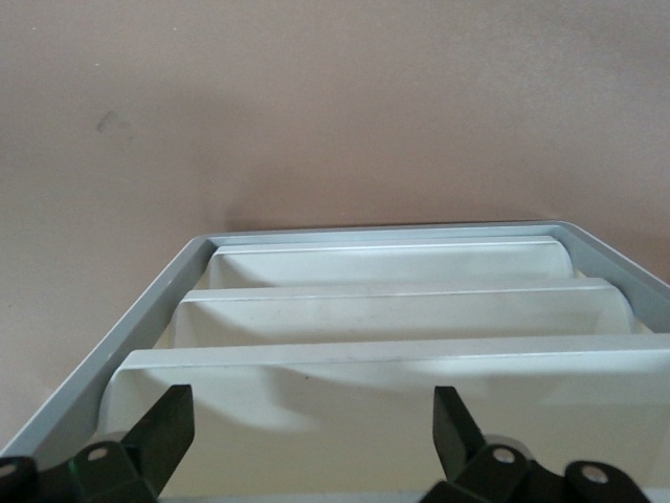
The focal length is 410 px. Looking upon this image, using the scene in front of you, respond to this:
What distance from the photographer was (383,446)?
179 millimetres

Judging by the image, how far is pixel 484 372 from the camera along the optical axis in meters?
0.168

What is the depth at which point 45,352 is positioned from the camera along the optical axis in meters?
0.384

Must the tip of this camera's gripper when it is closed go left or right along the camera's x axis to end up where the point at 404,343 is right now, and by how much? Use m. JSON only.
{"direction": "right", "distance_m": 0.039}

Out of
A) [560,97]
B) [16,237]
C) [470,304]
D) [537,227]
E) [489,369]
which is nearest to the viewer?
[489,369]

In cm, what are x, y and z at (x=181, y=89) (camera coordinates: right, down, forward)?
(-10.9, -11.6, 28.1)

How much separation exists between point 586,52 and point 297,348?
26.0cm

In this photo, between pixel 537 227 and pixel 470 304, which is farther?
pixel 537 227

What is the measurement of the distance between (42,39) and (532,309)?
1.181 ft

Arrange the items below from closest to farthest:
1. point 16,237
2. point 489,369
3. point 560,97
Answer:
1. point 489,369
2. point 560,97
3. point 16,237

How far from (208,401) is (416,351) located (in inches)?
3.57

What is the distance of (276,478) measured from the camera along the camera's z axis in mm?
186

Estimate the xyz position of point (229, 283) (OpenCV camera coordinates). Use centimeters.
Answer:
(-8.0, 2.0, 30.1)

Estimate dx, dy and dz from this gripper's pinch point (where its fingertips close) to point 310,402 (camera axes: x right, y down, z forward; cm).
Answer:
(-0.2, 0.0, 0.8)

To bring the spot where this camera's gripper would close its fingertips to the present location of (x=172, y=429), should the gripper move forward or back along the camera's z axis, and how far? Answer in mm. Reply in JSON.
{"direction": "back", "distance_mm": 31}

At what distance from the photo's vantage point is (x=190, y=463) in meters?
0.183

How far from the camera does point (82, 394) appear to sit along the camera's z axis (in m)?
0.156

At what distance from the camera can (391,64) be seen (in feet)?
0.877

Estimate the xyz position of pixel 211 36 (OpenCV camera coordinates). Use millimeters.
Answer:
(-83, -145, 266)

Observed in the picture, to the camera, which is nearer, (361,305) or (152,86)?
(361,305)

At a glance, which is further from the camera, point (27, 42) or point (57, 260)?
point (57, 260)

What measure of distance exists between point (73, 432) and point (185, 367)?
0.144 feet

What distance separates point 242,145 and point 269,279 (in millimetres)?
100

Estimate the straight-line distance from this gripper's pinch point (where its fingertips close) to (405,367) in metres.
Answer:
0.042

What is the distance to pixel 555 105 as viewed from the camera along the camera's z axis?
272 mm

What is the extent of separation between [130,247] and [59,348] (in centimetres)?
14.1

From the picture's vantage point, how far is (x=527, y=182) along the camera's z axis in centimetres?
29.5
